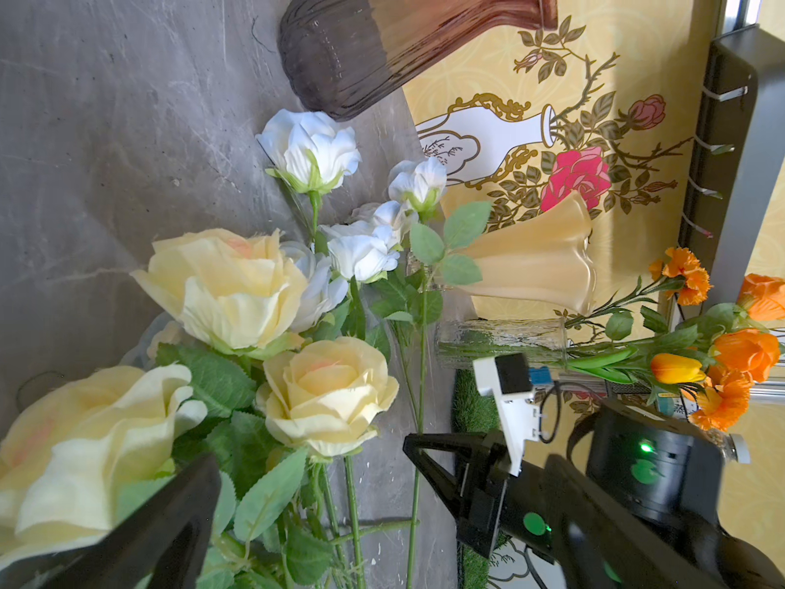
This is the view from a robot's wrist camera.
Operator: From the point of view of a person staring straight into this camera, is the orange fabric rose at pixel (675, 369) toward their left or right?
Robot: Left
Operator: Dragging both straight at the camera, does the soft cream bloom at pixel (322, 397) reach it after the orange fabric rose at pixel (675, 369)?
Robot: No
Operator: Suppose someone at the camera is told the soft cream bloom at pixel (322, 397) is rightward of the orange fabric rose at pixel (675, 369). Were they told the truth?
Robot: No
